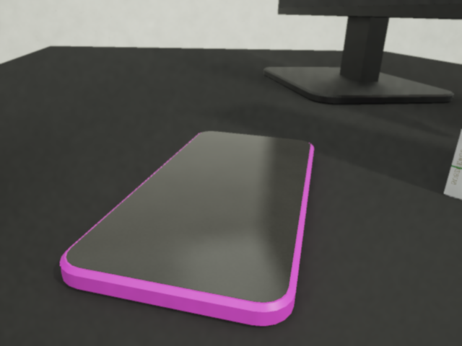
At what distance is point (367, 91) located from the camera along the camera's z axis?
0.405m

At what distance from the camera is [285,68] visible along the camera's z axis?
0.560 meters

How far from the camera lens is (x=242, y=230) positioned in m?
0.141

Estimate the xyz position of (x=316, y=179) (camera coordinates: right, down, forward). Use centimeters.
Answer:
(4.7, 0.4, 20.7)

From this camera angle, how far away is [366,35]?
17.70 inches

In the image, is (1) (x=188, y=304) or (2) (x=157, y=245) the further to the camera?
(2) (x=157, y=245)

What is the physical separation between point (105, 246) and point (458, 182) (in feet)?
0.550

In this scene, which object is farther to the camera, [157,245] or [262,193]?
[262,193]

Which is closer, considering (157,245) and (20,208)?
(157,245)

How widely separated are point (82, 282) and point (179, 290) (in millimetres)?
32

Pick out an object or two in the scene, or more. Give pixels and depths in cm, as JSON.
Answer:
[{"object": "monitor", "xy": [363, 53], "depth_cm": 45.7}]

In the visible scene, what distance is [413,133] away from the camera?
0.298 m

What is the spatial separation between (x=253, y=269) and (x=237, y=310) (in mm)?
16

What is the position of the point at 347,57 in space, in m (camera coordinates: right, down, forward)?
(0.153, -0.152, 0.494)

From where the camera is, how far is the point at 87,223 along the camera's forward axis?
0.158 m

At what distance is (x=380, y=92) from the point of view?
0.403m

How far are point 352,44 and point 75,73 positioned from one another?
14.59 inches

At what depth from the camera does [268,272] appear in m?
0.118
